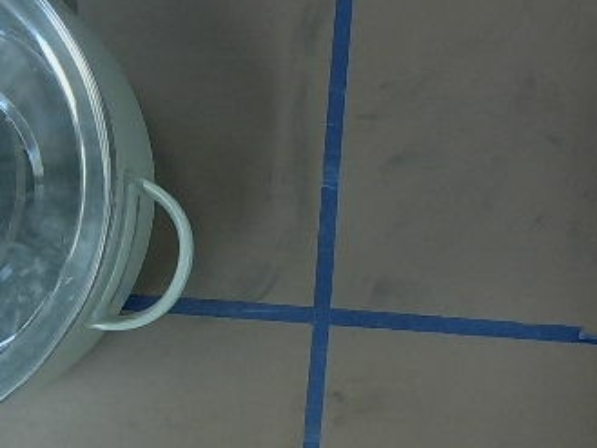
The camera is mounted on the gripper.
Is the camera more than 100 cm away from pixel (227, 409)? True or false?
false

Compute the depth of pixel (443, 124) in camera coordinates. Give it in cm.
49.8 cm, roughly.

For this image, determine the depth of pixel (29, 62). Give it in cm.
Pixel (29, 62) sits about 37.3 cm away.

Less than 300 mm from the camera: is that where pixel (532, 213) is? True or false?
false

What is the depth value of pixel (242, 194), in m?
That's 0.493 m.

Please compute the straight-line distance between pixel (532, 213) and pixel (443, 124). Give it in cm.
That's roughly 7.4 cm.

